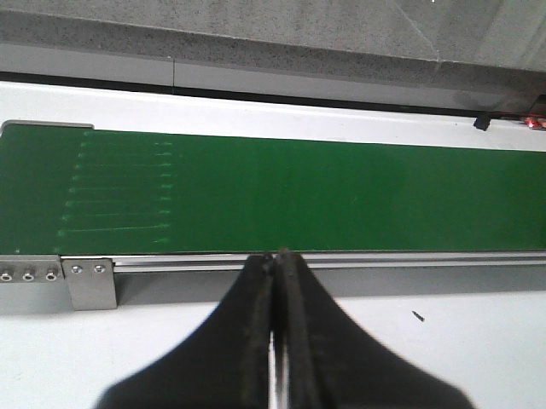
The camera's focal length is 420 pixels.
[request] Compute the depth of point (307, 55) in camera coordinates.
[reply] 0.566 m
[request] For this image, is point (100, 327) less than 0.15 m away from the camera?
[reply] No
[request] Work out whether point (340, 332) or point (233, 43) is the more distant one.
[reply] Point (233, 43)
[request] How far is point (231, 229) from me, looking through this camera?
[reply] 0.346 m
